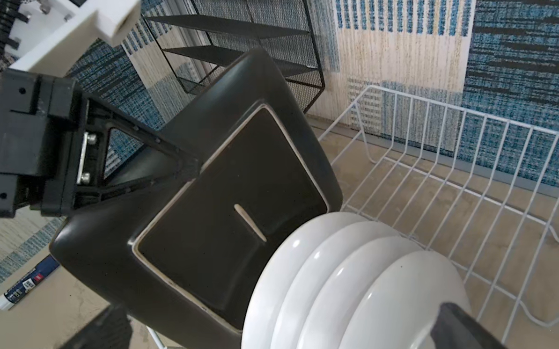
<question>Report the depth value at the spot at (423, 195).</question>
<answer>about 19.5 inches</answer>
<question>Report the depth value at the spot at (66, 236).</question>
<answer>about 7.8 inches</answer>
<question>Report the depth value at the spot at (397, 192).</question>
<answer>about 20.1 inches</answer>
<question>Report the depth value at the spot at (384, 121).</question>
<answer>about 23.4 inches</answer>
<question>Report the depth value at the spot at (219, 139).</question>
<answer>about 9.2 inches</answer>
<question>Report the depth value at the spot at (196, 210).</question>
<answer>about 9.3 inches</answer>
